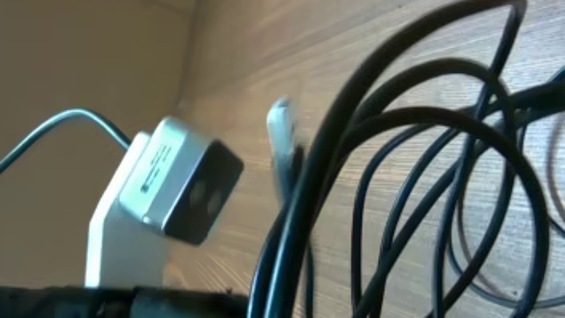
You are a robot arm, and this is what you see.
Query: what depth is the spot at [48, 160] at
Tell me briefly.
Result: The depth of the spot at [48, 160] is 862 millimeters.
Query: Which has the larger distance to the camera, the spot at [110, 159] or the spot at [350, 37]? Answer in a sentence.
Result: Between the spot at [110, 159] and the spot at [350, 37], the more distant from the lens is the spot at [110, 159].
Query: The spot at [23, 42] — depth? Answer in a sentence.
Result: The distance between the lens and the spot at [23, 42] is 847 millimeters.
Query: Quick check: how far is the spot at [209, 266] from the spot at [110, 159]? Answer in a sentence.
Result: Measured point to point, the spot at [209, 266] and the spot at [110, 159] are 336 millimeters apart.
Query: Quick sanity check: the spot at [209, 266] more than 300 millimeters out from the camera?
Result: Yes
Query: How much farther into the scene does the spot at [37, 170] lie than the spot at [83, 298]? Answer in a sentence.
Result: The range offset of the spot at [37, 170] beyond the spot at [83, 298] is 688 millimeters.
